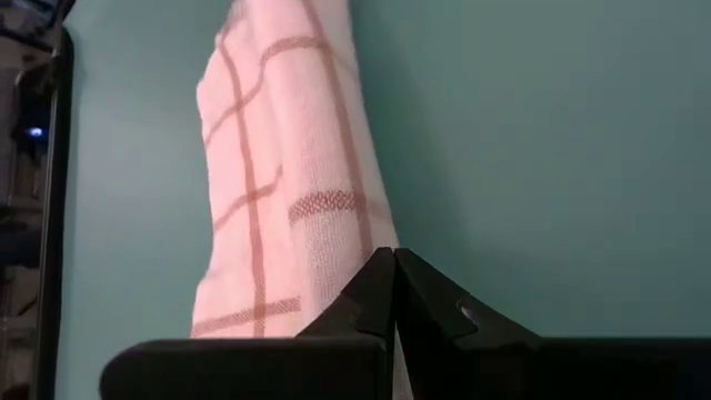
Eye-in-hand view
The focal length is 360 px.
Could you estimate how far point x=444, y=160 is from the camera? about 14.5 cm
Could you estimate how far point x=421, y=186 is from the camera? about 15.1 cm
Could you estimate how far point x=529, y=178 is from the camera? about 12.5 cm
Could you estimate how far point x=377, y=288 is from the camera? about 7.7 cm
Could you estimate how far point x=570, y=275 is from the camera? about 11.4 cm
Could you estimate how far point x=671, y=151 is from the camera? about 10.2 cm
